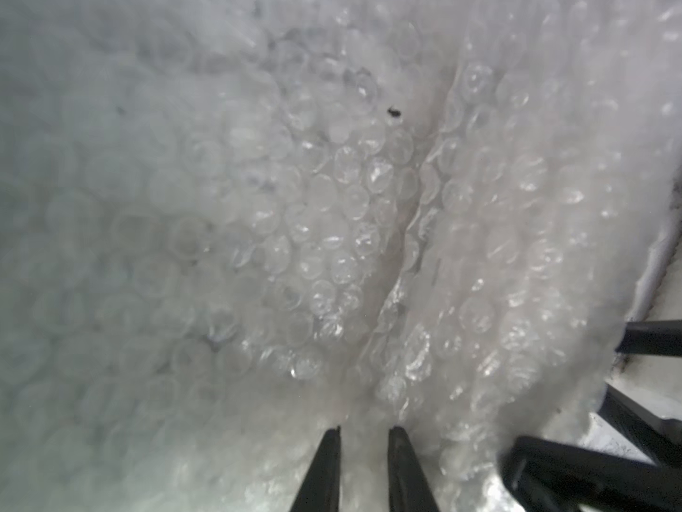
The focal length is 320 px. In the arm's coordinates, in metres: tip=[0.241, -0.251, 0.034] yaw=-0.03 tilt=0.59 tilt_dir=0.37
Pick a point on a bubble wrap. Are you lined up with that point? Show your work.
Bubble wrap: at (253, 218)
Spot straight below the gripper: (327, 407)
Error right in the picture ≈ -0.019 m
Error up in the picture ≈ 0.061 m
Picture right, in the arm's axes = (cos(yaw), sin(yaw)) = (cos(-0.03), sin(-0.03)) = (1.000, -0.030)
Picture up, in the arm's axes = (-sin(yaw), cos(yaw)) = (0.030, 1.000)
Move = error right × picture right + error up × picture up = -0.019 × (1.000, -0.030) + 0.061 × (0.030, 1.000) = (-0.017, 0.062) m
Goal = tip + move = (0.241, -0.251) + (-0.017, 0.062) = (0.224, -0.189) m
Distance to move = √((-0.017)² + 0.062²) = 0.064 m
Lined up (within 0.02 m)? 0.064 ≥ 0.02, so no
